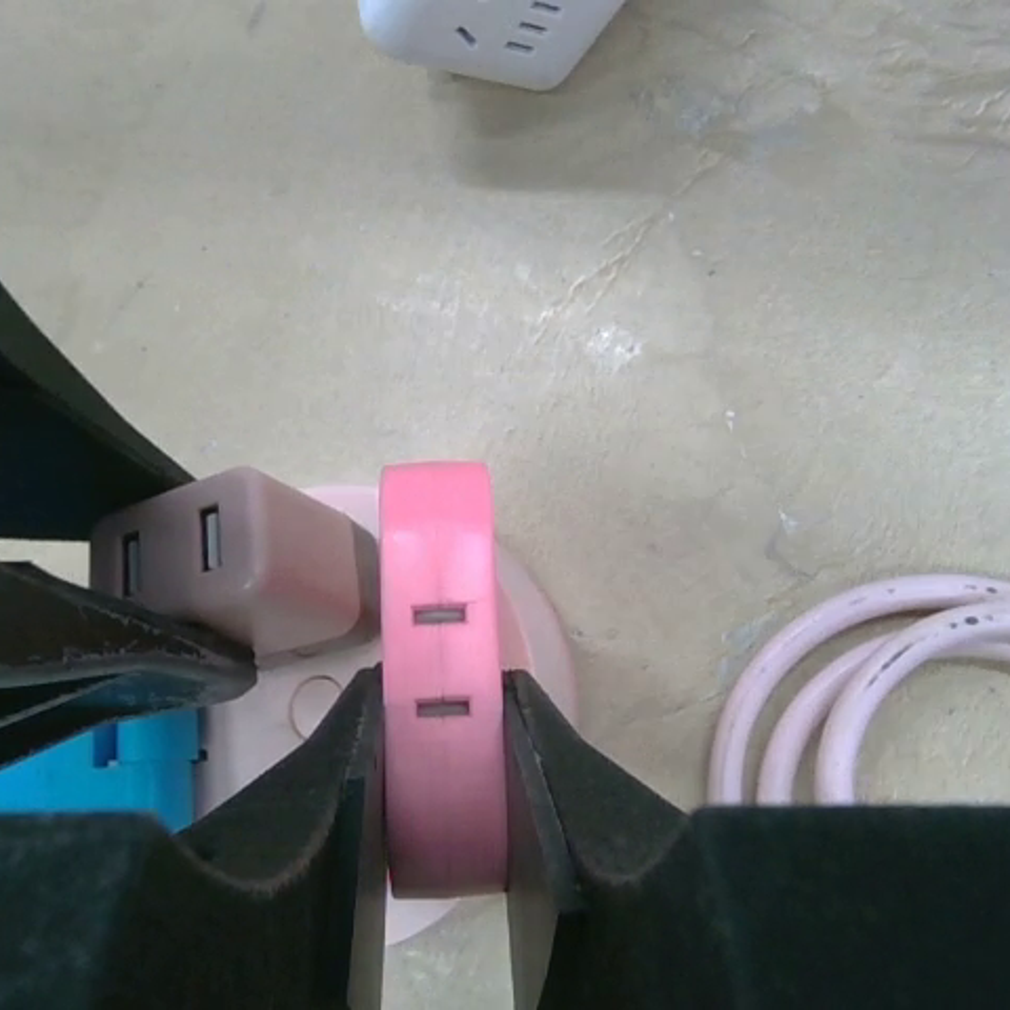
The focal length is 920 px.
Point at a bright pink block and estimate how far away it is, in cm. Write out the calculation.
Pixel: (436, 569)
Edges: (384, 682), (502, 678)
Span in pixels = sqrt((502 - 384)^2 + (682 - 678)^2) = 118 px
True span: about 1.6 cm
Distance = focal length * true span / span in pixels = 920 * 1.6 / 118 = 12.5 cm
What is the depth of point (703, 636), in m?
0.20
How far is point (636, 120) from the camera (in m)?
0.23
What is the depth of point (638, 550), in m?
0.21
